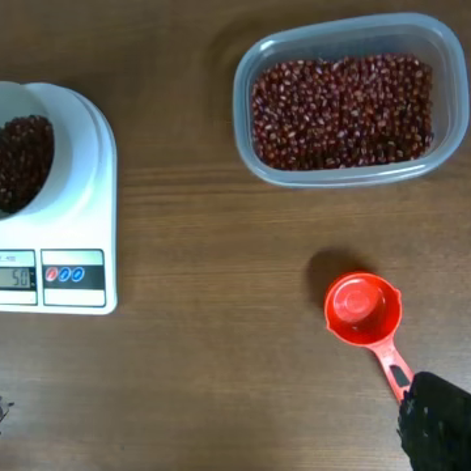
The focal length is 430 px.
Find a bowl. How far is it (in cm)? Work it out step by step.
Position in the image: (398, 33)
Edges: (232, 117), (467, 88)
Span in the image = sqrt((467 - 232)^2 + (117 - 88)^2) = 237 px
True span ≈ 16.2 cm
Depth = focal length * true span / span in the image = 430 * 16.2 / 237 = 29.4 cm
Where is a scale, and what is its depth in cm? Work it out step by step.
Position in the image: (43, 247)
Edges: (25, 85), (27, 311)
Span in the image = sqrt((27 - 25)^2 + (311 - 85)^2) = 226 px
True span ≈ 21.4 cm
Depth = focal length * true span / span in the image = 430 * 21.4 / 226 = 40.7 cm
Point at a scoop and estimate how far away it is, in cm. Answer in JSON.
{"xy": [363, 306], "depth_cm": 35.3}
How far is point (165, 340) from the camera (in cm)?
40.1
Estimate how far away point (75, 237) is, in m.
0.403
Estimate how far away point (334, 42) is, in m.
0.320
